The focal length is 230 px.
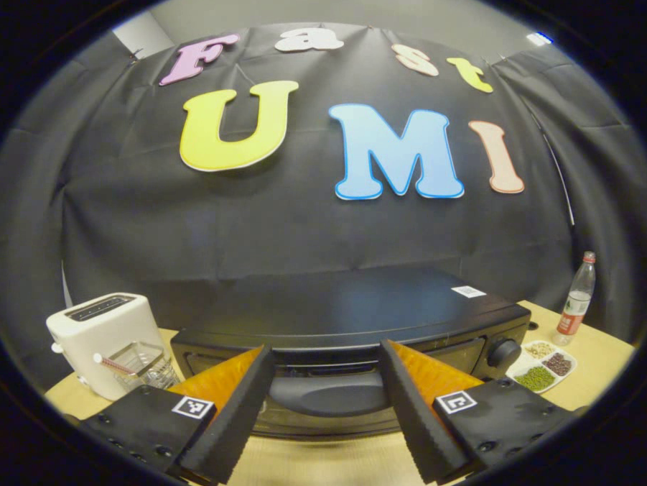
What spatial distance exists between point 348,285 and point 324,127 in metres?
0.488

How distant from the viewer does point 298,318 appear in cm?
22.1

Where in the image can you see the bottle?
(576,301)

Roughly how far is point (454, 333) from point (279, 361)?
149 millimetres

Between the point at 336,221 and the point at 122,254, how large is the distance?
0.642 meters

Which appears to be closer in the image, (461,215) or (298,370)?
(298,370)

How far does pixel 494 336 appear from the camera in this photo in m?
0.162

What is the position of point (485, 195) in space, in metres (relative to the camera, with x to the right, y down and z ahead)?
(0.529, -0.177, 0.598)

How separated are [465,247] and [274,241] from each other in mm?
542

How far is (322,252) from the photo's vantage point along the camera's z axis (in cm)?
56.6

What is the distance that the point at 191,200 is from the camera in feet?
1.701

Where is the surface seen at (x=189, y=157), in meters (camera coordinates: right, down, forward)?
(-0.365, -0.270, 0.514)

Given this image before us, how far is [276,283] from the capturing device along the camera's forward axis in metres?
0.367

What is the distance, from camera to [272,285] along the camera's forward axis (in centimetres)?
35.3

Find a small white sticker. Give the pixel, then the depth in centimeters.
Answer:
(468,291), 25.2 centimeters

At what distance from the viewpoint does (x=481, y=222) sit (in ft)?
1.941

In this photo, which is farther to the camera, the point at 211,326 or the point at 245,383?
the point at 211,326

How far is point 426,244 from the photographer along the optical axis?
58.2cm

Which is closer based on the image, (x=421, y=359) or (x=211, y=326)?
(x=421, y=359)

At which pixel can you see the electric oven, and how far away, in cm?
(355, 319), 21.3 cm
